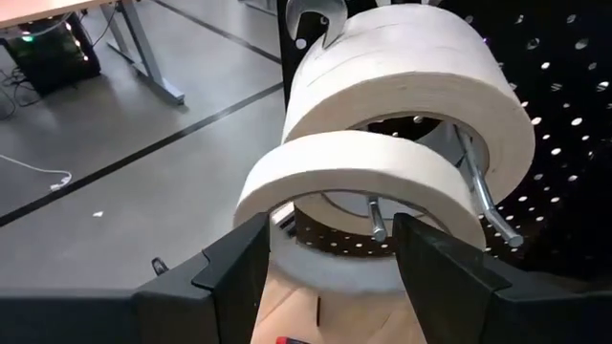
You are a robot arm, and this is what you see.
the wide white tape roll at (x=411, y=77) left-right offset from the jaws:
2.8 centimeters to the right
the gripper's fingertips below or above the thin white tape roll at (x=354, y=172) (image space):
below
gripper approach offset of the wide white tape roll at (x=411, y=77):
2.4 centimeters
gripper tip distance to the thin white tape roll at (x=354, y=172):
2.5 centimeters
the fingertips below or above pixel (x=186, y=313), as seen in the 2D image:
above
